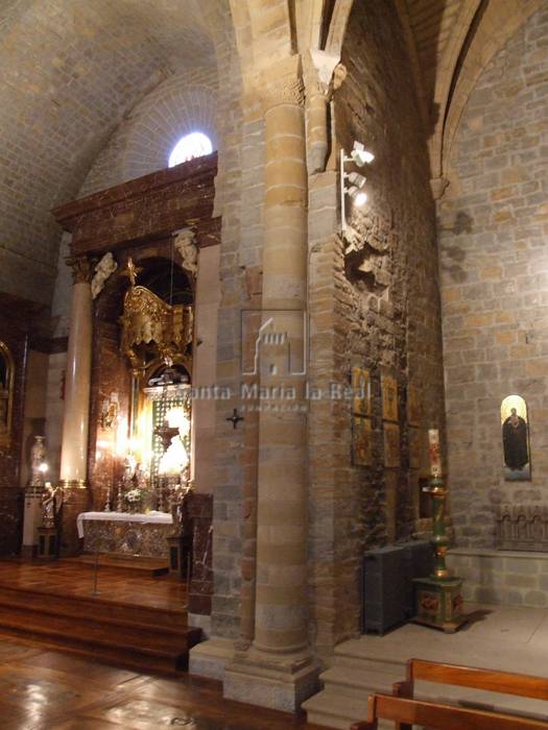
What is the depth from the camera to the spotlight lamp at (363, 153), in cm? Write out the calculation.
Opposite edges: (352, 145), (373, 161)
Real span across the view ≈ 25.4 cm
Apparent span = √((373 − 352)² + (161 − 145)²) = 26 px
Focal length ≈ 650 px
Depth = focal length × real span ÷ apparent span = 650 × 25.4 ÷ 26 = 635.0 cm
